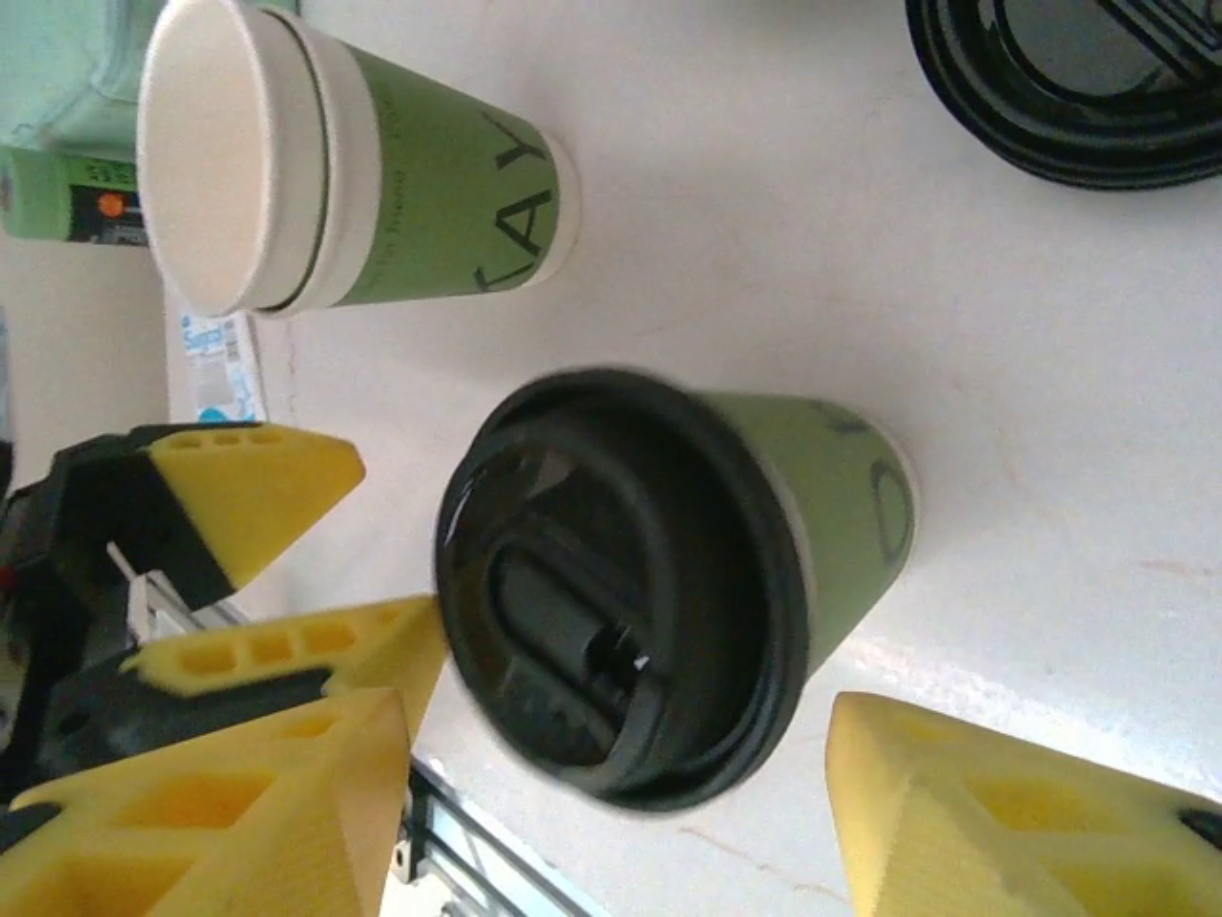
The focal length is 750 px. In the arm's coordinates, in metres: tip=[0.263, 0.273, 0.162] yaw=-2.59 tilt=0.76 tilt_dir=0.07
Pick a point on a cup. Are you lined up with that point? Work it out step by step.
Cup: at (659, 553)
Where the gripper would land if lowered vertically: (782, 630)
Gap right in the image ≈ -0.014 m
Gap up in the image ≈ 0.015 m
Image right, in the arm's axes = (cos(yaw), sin(yaw)) = (cos(-2.59), sin(-2.59)) = (-0.852, -0.524)
Image up, in the arm's axes = (-sin(yaw), cos(yaw)) = (0.524, -0.852)
Move = gap right × image right + gap up × image up = -0.014 × (-0.852, -0.524) + 0.015 × (0.524, -0.852) = (0.020, -0.005) m
Goal = tip + move = (0.263, 0.273) + (0.020, -0.005) = (0.283, 0.268) m
Distance to move = √(0.020² + (-0.005)²) = 0.021 m
Lined up (within 0.02 m)? 0.021 ≥ 0.02, so no
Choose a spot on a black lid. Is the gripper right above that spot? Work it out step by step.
Black lid: at (1089, 94)
Where the gripper would land if lowered vertically: (782, 630)
Gap right in the image ≈ 0.026 m
Gap up in the image ≈ 0.099 m
Image right, in the arm's axes = (cos(yaw), sin(yaw)) = (cos(-2.59), sin(-2.59)) = (-0.852, -0.524)
Image up, in the arm's axes = (-sin(yaw), cos(yaw)) = (0.524, -0.852)
Move = gap right × image right + gap up × image up = 0.026 × (-0.852, -0.524) + 0.099 × (0.524, -0.852) = (0.030, -0.098) m
Goal = tip + move = (0.263, 0.273) + (0.030, -0.098) = (0.293, 0.175) m
Distance to move = √(0.030² + (-0.098)²) = 0.102 m
Lined up (within 0.02 m)? 0.102 ≥ 0.02, so no
